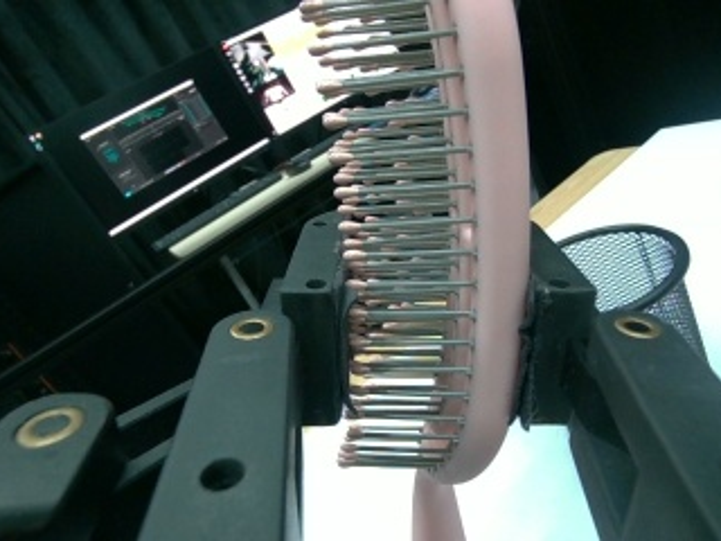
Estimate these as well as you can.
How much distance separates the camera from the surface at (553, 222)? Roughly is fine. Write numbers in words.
Twenty-two inches.
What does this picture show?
A black robotic gripper holds a pink hairbrush between its jaws, with a lit computer screen, a keyboard and a black mesh container in the background.
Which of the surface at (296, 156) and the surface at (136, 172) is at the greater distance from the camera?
The surface at (296, 156).
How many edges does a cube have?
Twelve edges
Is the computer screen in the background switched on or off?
The screen is switched on.
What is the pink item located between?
It is between the two black jaws of the gripper.
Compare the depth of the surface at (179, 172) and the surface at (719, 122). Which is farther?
The surface at (179, 172).
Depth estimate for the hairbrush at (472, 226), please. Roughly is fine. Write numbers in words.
Three inches.
